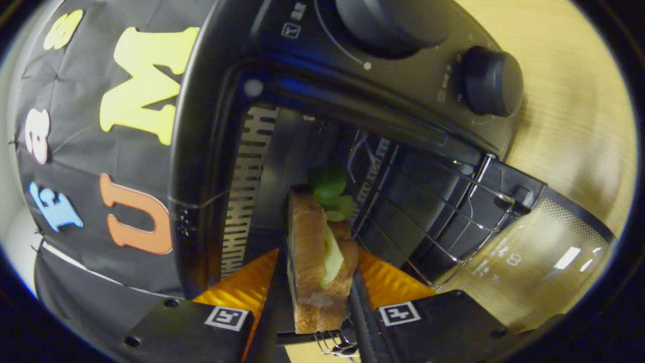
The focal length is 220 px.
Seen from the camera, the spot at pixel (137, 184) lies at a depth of 494 mm.
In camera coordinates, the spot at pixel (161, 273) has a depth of 610 mm.
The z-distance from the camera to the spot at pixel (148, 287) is 614 mm.
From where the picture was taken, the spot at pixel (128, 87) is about 388 mm away.
